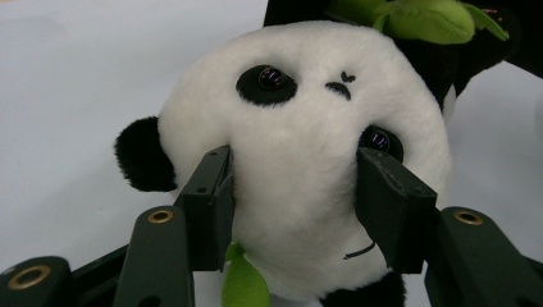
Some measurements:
How far away does the plush panda located at column 307, row 146 sit from the point where this was shot? Round it.
Answer:
That's 11 cm.
closer to camera: pixel column 67, row 39 or pixel column 328, row 280?
Answer:
pixel column 328, row 280
Distance, the plush panda located at column 307, row 146 to pixel column 328, row 280? Round it.
Answer:
They're about 6 cm apart.
Which of pixel column 123, row 27 and pixel column 261, row 101 is the camera farther from?
Answer:
Pixel column 123, row 27 is further away.
Which one is closer to the lens, pixel column 320, row 129 or pixel column 51, row 15, in this image?
Answer:
Pixel column 320, row 129.
I want to know how far pixel column 459, row 227 is from the camera. Round it.
Answer:
It's roughly 6 cm from the lens.
